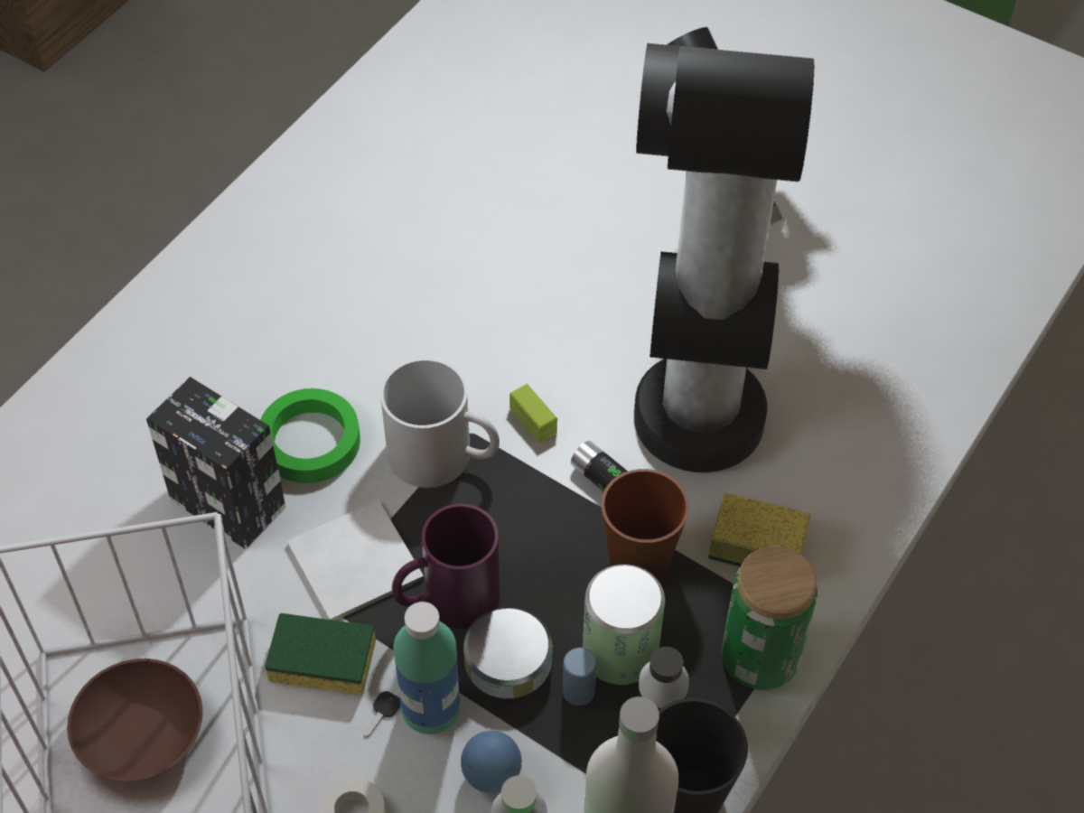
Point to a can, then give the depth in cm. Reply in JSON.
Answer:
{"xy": [622, 621], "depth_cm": 162.6}

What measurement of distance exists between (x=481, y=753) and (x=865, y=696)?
1.047 meters

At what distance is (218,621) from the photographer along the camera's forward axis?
1740mm

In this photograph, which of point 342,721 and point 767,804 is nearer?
point 342,721

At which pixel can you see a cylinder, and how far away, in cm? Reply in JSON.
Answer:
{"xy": [579, 677], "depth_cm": 164.9}

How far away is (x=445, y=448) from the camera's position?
1795 mm

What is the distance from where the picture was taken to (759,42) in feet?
7.355

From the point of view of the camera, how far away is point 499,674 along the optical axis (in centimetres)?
167.8

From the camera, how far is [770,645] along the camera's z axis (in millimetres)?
1630

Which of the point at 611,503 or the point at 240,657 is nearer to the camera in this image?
the point at 240,657

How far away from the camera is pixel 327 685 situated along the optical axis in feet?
5.561

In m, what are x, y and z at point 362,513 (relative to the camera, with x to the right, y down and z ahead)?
(-0.184, 0.110, 1.815)

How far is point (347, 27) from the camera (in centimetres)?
332.2

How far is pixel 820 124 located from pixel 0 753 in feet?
4.032

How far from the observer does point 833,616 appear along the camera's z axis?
1.757 m

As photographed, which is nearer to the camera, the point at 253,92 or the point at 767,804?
the point at 767,804

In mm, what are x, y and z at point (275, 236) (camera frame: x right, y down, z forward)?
(-308, -197, 2046)

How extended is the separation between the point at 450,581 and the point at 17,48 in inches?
77.52

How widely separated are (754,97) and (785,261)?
0.559m
